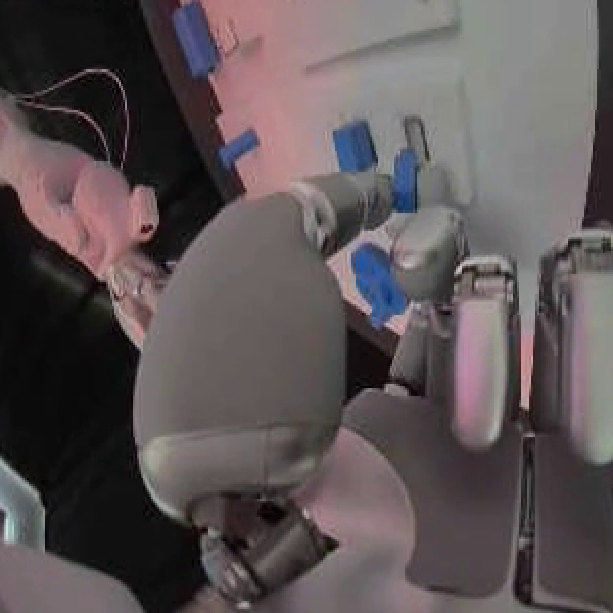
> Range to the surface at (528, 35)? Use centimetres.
Roughly 5.0 cm.
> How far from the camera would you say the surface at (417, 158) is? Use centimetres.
Roughly 11.7 cm.
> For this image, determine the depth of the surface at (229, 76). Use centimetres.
Roughly 24.6 cm.
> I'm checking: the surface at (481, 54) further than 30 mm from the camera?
Yes.
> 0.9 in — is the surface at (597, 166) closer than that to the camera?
No.
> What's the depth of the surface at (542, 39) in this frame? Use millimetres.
Roughly 47 mm.
